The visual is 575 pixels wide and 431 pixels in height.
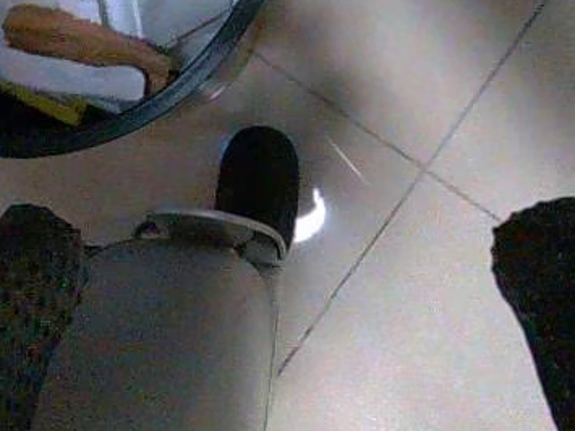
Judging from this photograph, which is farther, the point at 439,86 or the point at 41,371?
the point at 439,86

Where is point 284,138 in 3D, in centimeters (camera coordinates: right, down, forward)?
(-0.3, -6.6, 55.3)

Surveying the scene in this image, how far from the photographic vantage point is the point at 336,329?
0.584 metres

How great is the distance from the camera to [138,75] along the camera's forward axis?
368mm

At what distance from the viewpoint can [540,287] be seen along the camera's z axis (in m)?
0.096

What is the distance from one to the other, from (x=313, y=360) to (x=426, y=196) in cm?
17.4

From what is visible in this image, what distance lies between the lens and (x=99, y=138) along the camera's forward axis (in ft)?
1.159

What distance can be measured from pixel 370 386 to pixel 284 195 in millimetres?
194

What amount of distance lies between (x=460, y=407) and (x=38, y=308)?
561 mm

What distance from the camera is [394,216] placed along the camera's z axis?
567 millimetres

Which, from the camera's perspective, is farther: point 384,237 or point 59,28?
point 384,237

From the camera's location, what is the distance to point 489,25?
53.0cm

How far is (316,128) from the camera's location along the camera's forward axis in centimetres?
55.6

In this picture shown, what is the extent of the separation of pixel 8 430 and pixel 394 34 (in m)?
0.506

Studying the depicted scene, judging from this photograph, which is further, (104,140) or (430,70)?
(430,70)

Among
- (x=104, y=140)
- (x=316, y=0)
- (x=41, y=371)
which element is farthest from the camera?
(x=316, y=0)

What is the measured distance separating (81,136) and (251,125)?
0.225 meters

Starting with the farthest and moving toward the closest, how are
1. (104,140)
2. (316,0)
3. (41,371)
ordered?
(316,0) → (104,140) → (41,371)

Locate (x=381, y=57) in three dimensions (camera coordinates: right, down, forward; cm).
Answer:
(7.7, -13.1, 53.9)

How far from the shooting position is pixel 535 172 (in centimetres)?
55.6

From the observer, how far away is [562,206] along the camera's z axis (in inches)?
3.95

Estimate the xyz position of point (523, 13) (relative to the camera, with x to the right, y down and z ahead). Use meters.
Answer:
(0.189, -0.162, 0.527)
